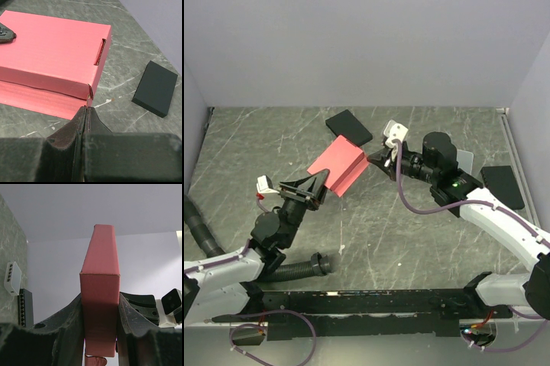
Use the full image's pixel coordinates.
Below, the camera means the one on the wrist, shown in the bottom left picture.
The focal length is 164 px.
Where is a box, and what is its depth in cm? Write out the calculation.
Position in the image: (99, 278)
Edges: (81, 295), (119, 295)
Size in pixels = 119 - 81 = 38 px
Actual size ≈ 2.5 cm
Depth = focal length * actual size / size in pixels = 164 * 2.5 / 38 = 10.8 cm
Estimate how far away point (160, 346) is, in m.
0.032
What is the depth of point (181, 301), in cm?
28.7
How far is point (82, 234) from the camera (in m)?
0.896
